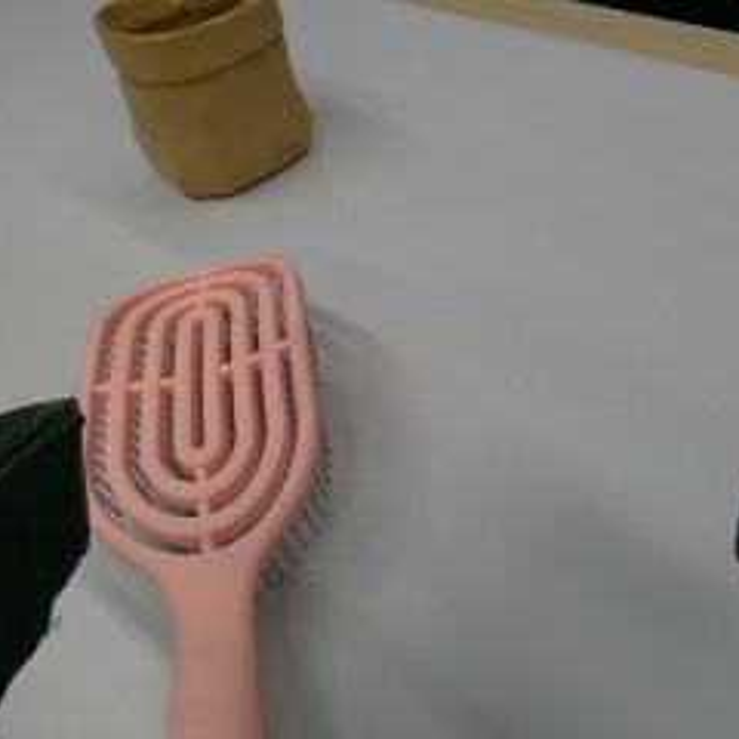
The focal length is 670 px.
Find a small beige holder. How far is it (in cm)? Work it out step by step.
Location: (201, 56)
Edge pixels: (130, 110), (286, 64)
Size in the image = sqrt((286 - 130)^2 + (110 - 64)^2) = 163 px
Actual size ≈ 7.1 cm
Depth = focal length * actual size / size in the image = 670 * 7.1 / 163 = 29.2 cm
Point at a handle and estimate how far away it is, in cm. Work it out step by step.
Location: (207, 654)
Edge pixels: (177, 658), (257, 658)
Size in the image = 257 - 177 = 80 px
Actual size ≈ 1.9 cm
Depth = focal length * actual size / size in the image = 670 * 1.9 / 80 = 15.9 cm
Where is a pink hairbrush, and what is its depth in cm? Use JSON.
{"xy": [201, 435], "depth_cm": 19.6}
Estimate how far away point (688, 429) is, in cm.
21.0
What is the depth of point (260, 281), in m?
0.22
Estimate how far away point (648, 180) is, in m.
0.29
